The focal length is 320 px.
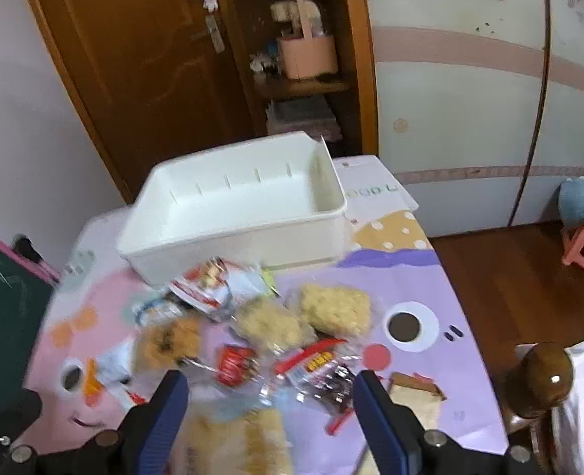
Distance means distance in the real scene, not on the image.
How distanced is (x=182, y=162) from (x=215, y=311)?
1.130ft

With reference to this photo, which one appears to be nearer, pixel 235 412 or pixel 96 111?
pixel 235 412

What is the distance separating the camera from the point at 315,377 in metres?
0.285

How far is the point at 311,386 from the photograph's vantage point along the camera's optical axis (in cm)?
28.4

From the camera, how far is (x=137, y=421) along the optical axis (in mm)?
71

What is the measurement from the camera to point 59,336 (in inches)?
15.98

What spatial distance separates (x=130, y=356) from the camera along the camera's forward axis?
0.297 metres

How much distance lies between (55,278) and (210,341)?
2.125 ft

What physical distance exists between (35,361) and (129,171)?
146.9 centimetres

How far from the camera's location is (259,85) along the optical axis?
3.441 ft

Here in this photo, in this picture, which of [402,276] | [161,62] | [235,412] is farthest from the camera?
[161,62]

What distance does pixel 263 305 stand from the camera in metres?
0.347

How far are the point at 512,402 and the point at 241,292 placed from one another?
0.481m

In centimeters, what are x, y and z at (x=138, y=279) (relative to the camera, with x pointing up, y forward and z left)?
(-6.2, 46.9, 25.2)

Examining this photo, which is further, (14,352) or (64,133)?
(64,133)

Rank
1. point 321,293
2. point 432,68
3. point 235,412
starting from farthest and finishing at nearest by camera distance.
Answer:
point 432,68, point 321,293, point 235,412

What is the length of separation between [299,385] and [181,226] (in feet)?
1.229

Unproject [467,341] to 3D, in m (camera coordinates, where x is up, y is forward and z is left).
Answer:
(-0.111, 0.309, -0.206)

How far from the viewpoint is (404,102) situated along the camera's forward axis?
91.6 cm

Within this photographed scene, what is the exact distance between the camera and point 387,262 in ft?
1.354

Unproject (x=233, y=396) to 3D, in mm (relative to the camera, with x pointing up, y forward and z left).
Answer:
(-170, 305, 63)

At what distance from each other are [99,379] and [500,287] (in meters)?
1.400
